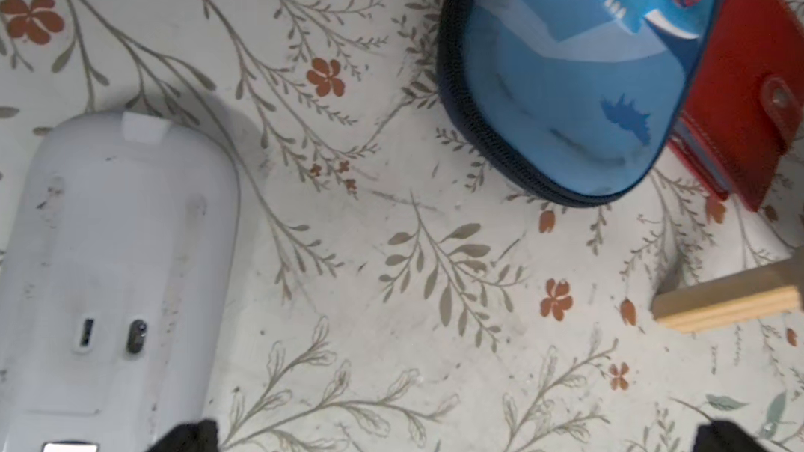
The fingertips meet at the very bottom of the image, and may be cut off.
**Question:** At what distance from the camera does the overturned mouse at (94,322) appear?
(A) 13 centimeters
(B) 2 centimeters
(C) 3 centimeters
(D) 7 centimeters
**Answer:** A

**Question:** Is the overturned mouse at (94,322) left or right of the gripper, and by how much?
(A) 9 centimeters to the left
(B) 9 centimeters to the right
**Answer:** A

